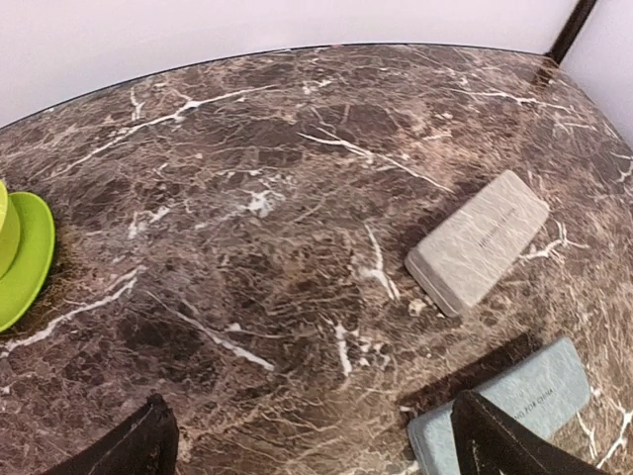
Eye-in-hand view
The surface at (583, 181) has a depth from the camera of 36 centimetres.
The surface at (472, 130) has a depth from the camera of 37 centimetres.
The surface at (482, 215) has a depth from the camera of 27 centimetres.
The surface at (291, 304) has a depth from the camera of 26 centimetres.
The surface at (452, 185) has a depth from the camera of 33 centimetres.
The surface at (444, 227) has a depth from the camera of 26 centimetres.
